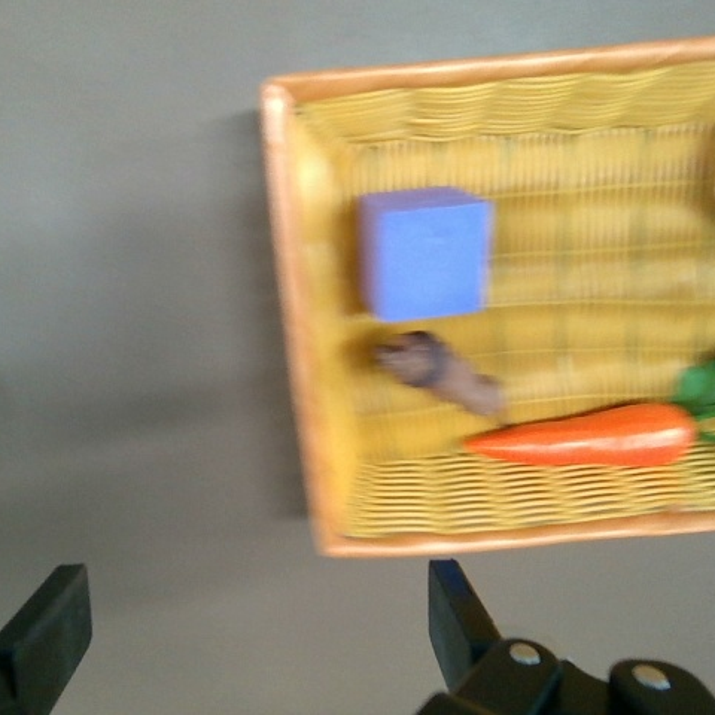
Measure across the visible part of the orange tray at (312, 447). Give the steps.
Physical size ≈ 28.4 cm
Edges: (514, 57), (559, 541)
Size in the image = sqrt((559 - 514)^2 + (541 - 57)^2) = 486 px
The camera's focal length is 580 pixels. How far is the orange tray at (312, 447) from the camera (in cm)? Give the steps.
Depth = focal length * physical size / size in the image = 580 * 28.4 / 486 = 33.9 cm
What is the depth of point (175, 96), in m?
0.350
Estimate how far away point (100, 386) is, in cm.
40.3
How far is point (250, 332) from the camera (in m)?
0.392
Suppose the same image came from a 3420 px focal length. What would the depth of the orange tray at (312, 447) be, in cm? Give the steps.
Depth = focal length * physical size / size in the image = 3420 * 28.4 / 486 = 199.9 cm
